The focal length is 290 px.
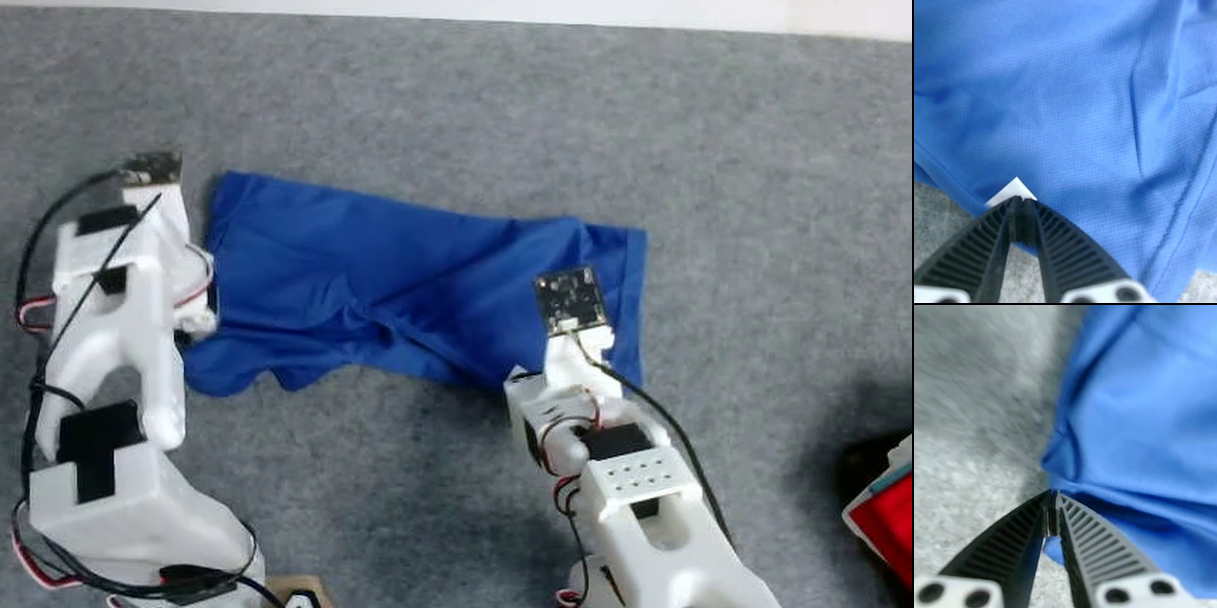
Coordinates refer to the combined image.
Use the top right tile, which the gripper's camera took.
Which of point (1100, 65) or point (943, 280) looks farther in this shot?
point (1100, 65)

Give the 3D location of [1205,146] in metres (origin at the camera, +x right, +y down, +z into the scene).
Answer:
(0.071, -0.003, 0.149)

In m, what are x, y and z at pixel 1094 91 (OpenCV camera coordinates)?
(0.015, -0.031, 0.148)

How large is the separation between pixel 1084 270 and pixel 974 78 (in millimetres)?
108

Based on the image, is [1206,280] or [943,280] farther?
[1206,280]

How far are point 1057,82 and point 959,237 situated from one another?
0.293 feet

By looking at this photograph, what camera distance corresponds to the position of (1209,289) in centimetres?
14.5

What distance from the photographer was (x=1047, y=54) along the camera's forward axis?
148 mm

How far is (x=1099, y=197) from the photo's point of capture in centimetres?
14.2

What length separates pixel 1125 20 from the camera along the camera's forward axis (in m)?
0.152

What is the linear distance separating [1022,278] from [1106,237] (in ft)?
0.148

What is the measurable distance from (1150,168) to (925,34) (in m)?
0.134

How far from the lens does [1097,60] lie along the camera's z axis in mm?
150

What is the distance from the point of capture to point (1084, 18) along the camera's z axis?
14.8 centimetres

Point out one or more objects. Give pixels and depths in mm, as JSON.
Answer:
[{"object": "shirt", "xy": [1073, 94], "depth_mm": 147}]

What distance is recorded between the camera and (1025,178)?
14.0cm

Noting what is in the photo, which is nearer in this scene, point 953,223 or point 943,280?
point 943,280

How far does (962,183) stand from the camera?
13.7 centimetres
